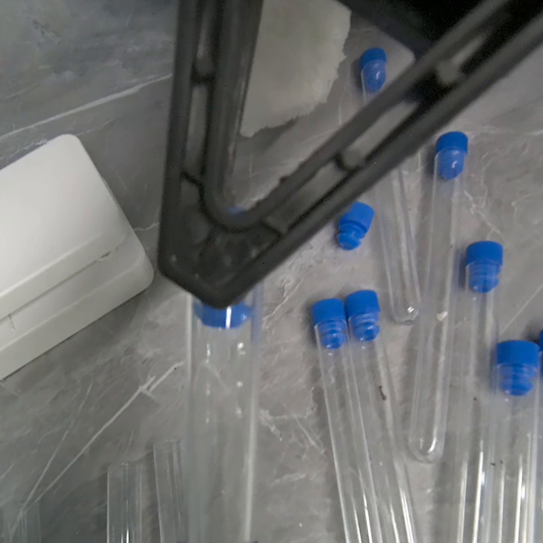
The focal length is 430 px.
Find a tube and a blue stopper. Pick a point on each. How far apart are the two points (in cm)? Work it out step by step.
Tube: pixel (435, 327), depth: about 20.8 cm
Blue stopper: pixel (362, 302), depth: about 20.6 cm
Gap in the image plane: about 3.8 cm
Depth gap = 20.8 - 20.6 = 0.2 cm
Distance = sqrt(gap in the image plane^2 + depth gap^2) = sqrt(3.8^2 + 0.2^2) = 3.8 cm
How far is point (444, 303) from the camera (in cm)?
21.1
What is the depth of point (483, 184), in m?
0.230
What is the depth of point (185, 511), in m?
0.199
